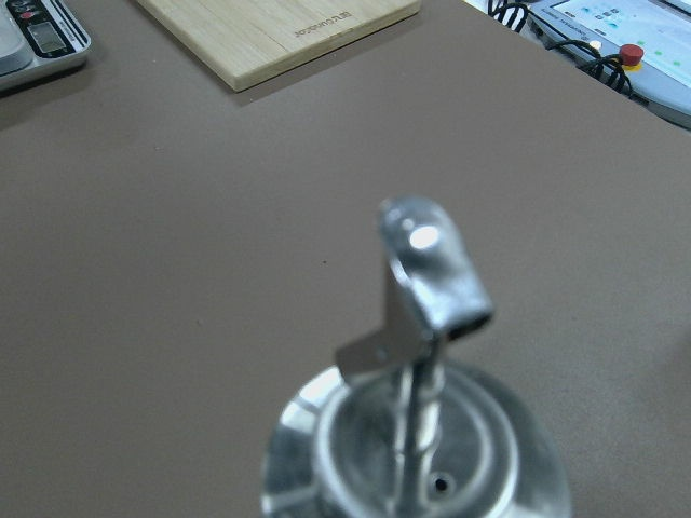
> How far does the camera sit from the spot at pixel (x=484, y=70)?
~19.5 inches.
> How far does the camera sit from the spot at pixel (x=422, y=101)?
~18.3 inches.
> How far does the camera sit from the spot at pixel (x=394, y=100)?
~18.3 inches.
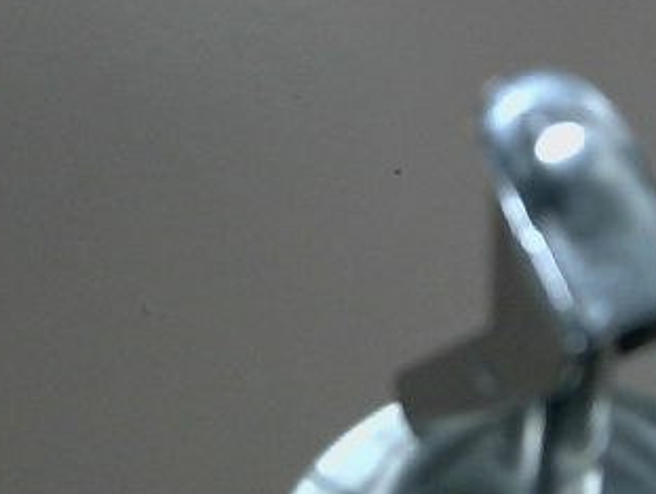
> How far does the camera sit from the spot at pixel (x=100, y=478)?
~11.1 inches.
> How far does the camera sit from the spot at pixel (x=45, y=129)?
~14.4 inches.
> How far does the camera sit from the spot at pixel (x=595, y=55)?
~14.1 inches.
